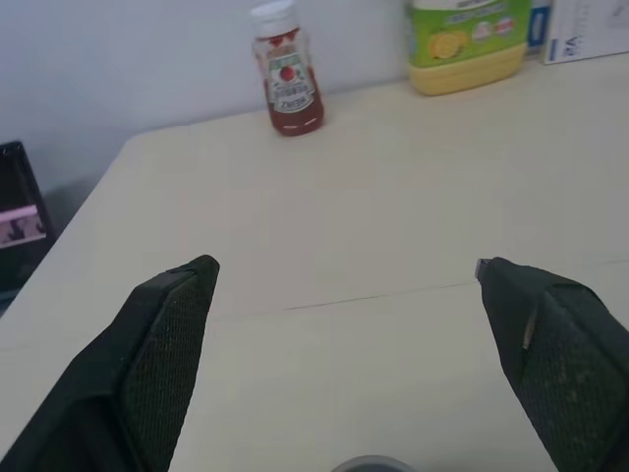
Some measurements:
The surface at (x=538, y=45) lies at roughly 53 centimeters from the camera.
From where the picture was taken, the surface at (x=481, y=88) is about 52 centimeters away.
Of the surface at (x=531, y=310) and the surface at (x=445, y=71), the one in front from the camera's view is the surface at (x=531, y=310).
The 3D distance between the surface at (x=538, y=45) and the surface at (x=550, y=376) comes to 61 centimeters.
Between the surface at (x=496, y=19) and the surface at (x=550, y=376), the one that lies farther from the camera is the surface at (x=496, y=19).
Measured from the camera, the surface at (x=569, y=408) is 7 centimeters away.
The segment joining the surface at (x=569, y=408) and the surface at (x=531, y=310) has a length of 2 centimeters.
